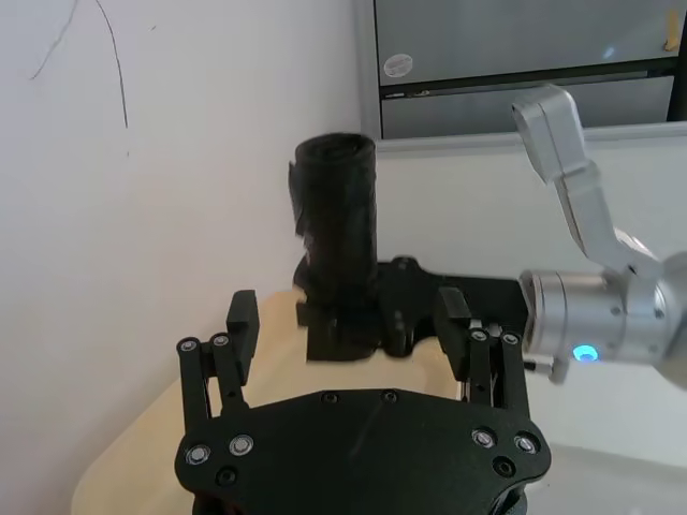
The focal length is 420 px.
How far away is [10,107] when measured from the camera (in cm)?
26.9

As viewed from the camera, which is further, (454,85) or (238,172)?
(454,85)

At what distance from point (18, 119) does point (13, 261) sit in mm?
93

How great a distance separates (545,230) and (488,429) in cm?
67.4

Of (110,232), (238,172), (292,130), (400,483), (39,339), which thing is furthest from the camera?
(292,130)

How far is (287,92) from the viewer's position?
0.625 meters

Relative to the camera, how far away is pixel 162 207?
0.405m

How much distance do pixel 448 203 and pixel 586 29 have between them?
0.456 m

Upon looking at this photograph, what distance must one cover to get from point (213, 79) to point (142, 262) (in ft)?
0.709

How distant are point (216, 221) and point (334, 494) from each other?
1.414ft

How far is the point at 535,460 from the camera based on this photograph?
99 millimetres

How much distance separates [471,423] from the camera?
0.108 m

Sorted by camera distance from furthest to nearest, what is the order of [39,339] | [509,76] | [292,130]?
1. [509,76]
2. [292,130]
3. [39,339]

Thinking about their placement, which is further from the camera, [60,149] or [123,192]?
[123,192]

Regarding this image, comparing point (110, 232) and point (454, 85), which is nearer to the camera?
point (110, 232)

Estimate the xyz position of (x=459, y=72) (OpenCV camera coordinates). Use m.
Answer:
(0.247, -0.386, 0.908)

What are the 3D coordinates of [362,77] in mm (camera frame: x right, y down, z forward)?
(37, -383, 932)

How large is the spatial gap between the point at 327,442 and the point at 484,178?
0.671 m

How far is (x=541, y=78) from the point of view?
86.4 centimetres

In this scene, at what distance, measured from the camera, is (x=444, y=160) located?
71.8 cm

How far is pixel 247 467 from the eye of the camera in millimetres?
97

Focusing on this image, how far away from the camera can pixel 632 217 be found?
0.661 m

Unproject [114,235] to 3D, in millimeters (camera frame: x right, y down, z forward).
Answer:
(-194, -13, 354)
